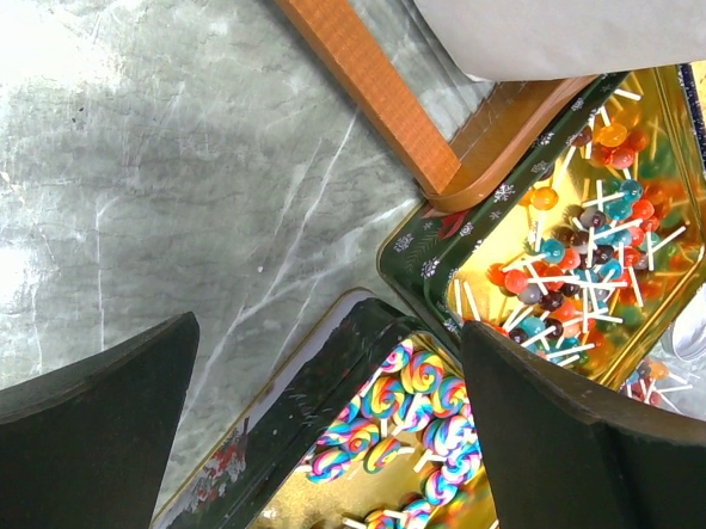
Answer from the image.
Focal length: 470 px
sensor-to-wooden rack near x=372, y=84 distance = 18.9 centimetres
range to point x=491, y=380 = 11.7 centimetres
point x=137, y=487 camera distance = 10.7 centimetres
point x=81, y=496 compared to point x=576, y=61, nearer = point x=81, y=496
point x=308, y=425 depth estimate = 19.4 centimetres
